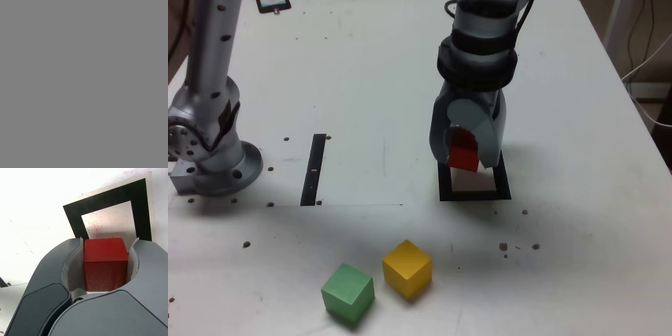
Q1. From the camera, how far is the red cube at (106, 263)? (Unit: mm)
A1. about 117 mm

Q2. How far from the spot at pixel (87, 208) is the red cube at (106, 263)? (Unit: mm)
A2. about 83 mm

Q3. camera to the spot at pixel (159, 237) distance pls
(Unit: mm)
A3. about 177 mm

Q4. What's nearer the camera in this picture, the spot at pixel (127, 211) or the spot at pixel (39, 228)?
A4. the spot at pixel (127, 211)

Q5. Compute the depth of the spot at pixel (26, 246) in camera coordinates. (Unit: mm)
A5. about 210 mm

